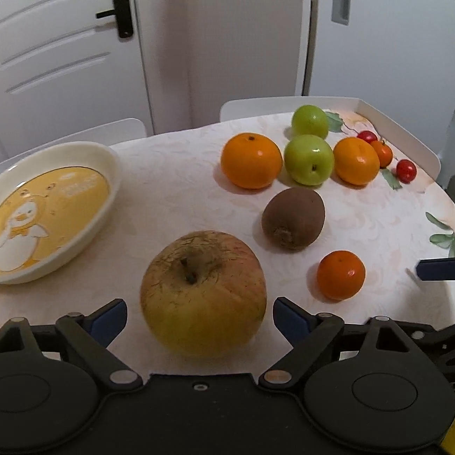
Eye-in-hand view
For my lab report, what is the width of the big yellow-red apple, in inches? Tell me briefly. Approximately 2.5 inches.
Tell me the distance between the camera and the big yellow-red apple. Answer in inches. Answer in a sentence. That's 4.6 inches.
